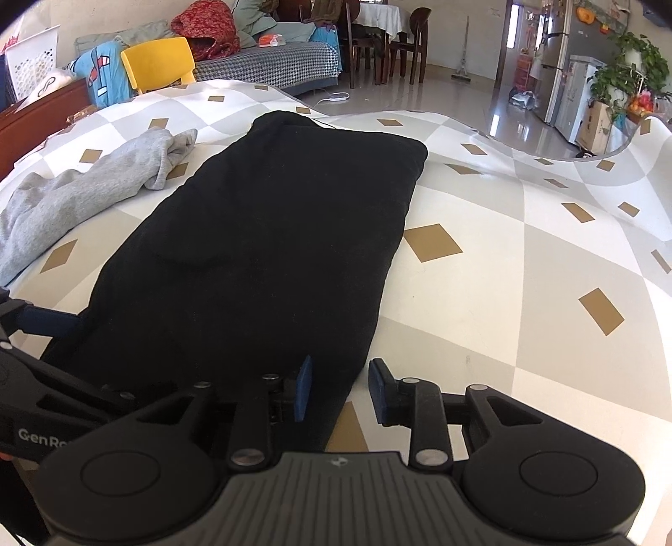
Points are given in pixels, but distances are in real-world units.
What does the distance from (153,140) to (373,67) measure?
8.588 ft

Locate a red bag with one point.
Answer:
(208, 27)

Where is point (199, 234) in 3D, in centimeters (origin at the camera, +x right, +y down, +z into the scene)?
(-10.4, -4.3, 21.6)

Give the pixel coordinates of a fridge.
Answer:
(558, 63)

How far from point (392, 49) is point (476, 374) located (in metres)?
3.172

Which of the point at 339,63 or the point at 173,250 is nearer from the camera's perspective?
the point at 173,250

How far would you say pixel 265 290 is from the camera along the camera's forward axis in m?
0.192

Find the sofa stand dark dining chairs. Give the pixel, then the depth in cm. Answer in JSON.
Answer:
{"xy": [402, 42], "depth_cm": 219.2}

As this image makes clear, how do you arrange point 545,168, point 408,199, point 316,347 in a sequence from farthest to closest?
point 545,168 > point 408,199 > point 316,347

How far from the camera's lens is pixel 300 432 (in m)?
0.132

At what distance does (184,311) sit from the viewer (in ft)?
0.555

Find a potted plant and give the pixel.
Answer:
(633,67)

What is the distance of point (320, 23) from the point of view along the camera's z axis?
157.6 centimetres

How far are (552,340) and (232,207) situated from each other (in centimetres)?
26.5

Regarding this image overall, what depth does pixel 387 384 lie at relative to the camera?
10.5 centimetres

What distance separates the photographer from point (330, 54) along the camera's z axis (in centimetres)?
168.0

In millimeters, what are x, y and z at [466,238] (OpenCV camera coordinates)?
(117, -48, 266)

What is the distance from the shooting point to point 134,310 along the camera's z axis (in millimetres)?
168

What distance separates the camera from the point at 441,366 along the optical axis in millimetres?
177

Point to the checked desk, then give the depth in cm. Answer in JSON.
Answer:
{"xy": [524, 261], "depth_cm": 24.8}

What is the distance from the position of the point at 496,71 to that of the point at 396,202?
497.2 cm

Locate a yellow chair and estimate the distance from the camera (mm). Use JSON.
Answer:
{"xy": [161, 63], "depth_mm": 683}

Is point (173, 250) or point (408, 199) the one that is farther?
point (408, 199)
